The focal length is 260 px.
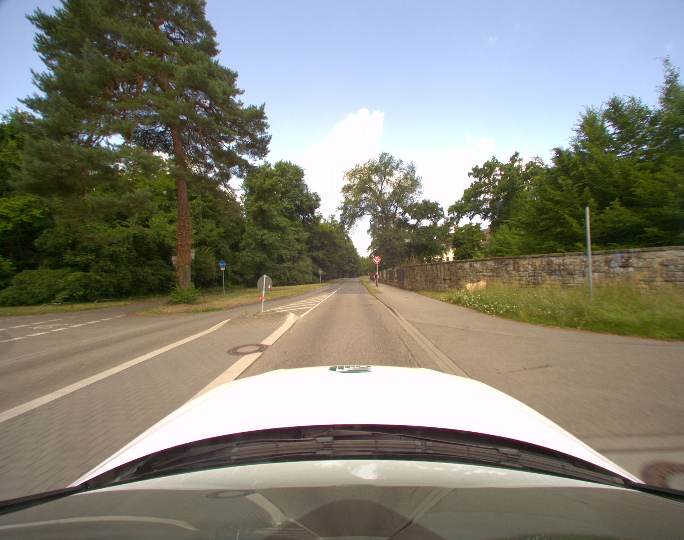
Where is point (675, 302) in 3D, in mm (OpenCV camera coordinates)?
(7197, 725, 5598)

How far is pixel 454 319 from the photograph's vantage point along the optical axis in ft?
24.5

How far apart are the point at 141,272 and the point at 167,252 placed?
15.2 feet

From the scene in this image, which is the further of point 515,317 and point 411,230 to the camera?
point 411,230

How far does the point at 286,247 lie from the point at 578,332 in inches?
993

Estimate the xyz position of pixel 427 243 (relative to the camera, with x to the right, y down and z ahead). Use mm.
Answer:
(15339, -4735, 48561)

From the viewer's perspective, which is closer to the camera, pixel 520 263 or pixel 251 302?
pixel 520 263

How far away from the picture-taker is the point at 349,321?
775cm

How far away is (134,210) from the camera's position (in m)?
11.0

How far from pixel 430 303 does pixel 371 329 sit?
550cm

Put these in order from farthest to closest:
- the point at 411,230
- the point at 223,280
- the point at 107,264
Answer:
the point at 411,230 → the point at 223,280 → the point at 107,264

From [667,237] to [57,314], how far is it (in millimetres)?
27276

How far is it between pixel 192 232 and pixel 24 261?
14.6 m

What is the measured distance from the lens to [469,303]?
9681mm

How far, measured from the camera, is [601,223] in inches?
400

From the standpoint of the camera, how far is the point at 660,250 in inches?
333

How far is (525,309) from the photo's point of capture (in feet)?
23.4

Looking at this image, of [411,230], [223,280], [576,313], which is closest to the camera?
[576,313]

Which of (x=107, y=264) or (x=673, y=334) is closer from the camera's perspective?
(x=673, y=334)

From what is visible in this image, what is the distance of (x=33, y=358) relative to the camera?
18.3 ft

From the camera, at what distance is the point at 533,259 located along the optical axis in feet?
36.6

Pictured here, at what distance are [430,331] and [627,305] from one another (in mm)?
4699

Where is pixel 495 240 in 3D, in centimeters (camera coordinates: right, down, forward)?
(2473, -452, 4242)
